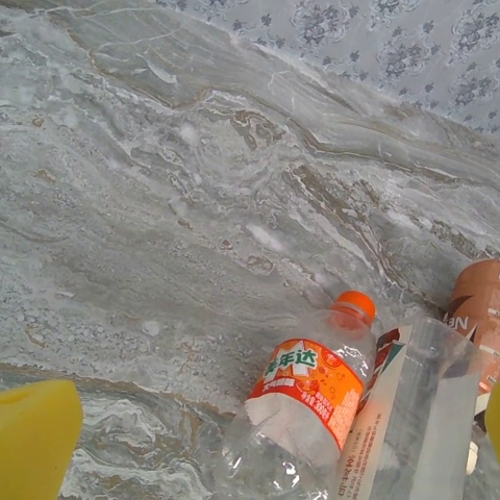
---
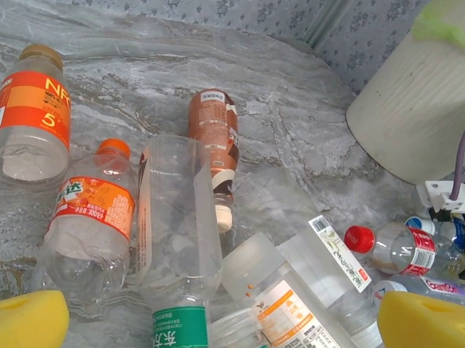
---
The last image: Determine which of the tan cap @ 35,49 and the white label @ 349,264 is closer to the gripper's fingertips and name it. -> white label
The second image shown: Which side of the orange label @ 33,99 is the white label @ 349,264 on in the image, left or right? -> right
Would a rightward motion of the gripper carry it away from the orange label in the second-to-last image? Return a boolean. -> false
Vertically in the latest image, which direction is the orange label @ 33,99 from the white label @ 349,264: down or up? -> up
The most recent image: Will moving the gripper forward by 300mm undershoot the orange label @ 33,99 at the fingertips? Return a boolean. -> false
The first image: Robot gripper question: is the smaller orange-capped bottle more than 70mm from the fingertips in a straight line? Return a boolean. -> true
